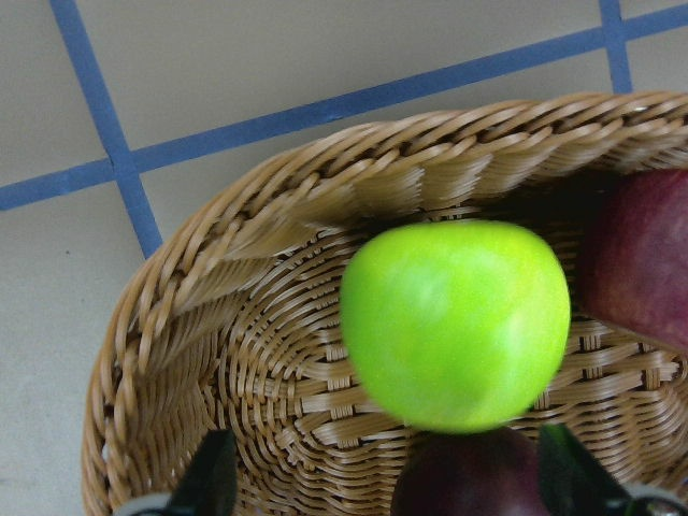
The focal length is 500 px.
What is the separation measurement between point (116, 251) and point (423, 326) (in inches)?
5.45

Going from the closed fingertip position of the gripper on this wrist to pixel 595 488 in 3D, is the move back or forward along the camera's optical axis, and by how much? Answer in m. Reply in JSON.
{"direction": "back", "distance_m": 0.049}

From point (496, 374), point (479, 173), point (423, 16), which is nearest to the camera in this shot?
point (496, 374)

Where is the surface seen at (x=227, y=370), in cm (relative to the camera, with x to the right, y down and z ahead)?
(-5.5, 5.2, 23.0)

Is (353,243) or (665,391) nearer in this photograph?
(353,243)

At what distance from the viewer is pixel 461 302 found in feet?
0.56

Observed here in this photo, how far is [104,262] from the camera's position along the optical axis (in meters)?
0.22

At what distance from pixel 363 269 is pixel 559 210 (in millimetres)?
109

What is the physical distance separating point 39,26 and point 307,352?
177 millimetres

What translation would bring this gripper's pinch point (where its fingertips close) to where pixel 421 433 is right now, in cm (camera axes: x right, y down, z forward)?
(2.6, 3.0, 8.9)

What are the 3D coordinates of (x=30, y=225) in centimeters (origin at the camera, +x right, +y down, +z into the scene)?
(-13.5, -1.4, 21.4)

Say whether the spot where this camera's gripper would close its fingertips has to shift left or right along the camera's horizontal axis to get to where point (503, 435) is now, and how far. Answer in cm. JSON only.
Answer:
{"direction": "right", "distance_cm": 5.2}

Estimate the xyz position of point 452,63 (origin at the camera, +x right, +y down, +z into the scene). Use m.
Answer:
(0.047, -0.087, 0.224)

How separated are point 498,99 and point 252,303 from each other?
0.480 feet

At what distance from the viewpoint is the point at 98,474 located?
16.9 cm

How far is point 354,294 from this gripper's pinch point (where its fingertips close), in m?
0.05

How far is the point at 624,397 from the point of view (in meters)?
0.26

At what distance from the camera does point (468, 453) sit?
0.20 meters

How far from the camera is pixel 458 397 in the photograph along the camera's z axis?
0.18 m

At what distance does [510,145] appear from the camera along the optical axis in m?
0.16

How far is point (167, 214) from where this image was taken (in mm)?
220

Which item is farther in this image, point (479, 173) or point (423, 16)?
point (423, 16)

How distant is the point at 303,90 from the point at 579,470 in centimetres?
17.5

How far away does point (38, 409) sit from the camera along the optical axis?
0.23 m

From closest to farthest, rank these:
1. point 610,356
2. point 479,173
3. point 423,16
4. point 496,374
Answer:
point 496,374
point 479,173
point 423,16
point 610,356

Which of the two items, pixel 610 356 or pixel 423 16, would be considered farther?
pixel 610 356

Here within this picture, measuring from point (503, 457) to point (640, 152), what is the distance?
130 millimetres
